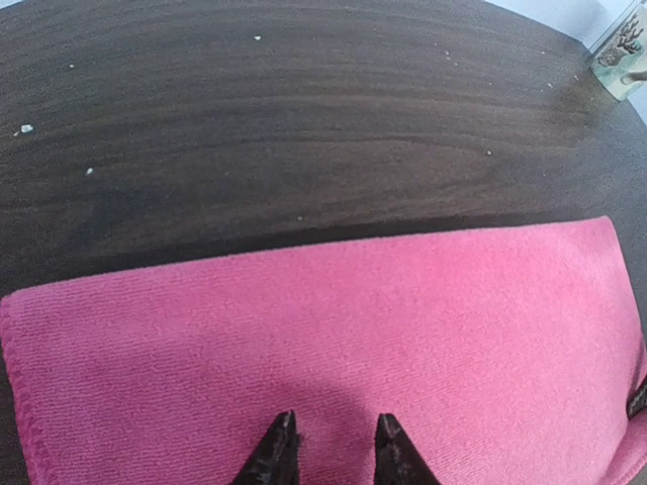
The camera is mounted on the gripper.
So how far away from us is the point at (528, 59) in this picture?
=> Maybe 27.4cm.
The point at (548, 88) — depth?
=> I'd estimate 25.9cm.
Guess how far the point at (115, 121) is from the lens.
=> 12.8cm from the camera.
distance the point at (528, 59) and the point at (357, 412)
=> They're about 36.3cm apart.
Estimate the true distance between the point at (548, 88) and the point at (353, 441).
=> The distance is about 34.1cm.
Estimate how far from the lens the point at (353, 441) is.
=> Roughly 10.2cm.
